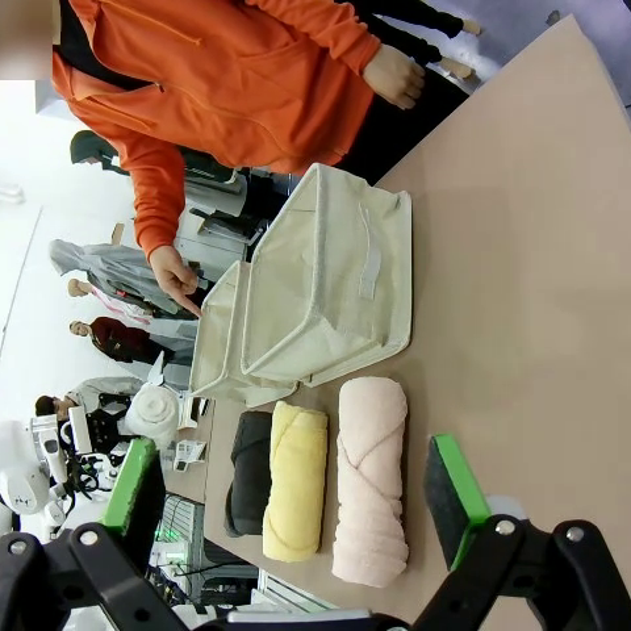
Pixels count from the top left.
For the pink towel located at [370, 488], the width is 6.8 centimetres.
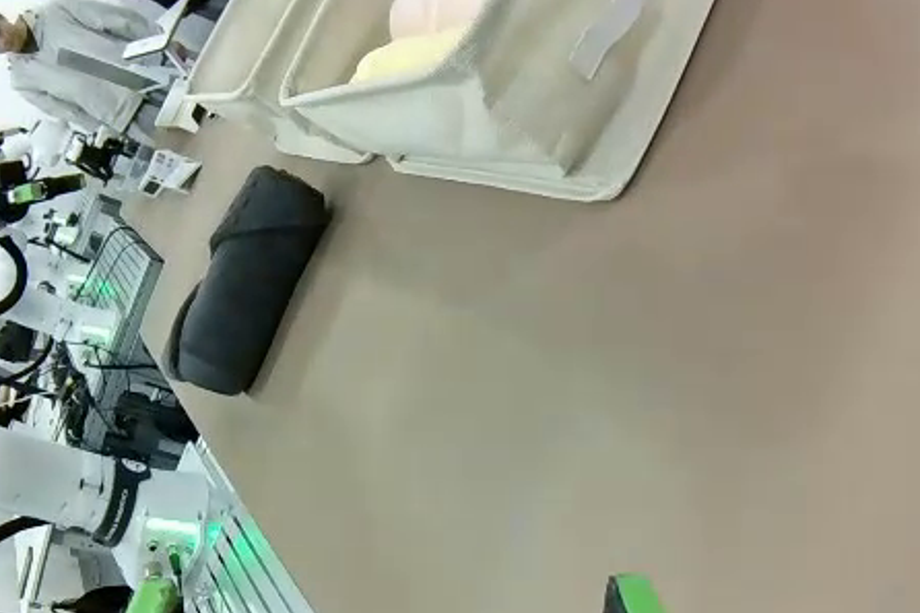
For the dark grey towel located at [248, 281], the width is 8.2 centimetres.
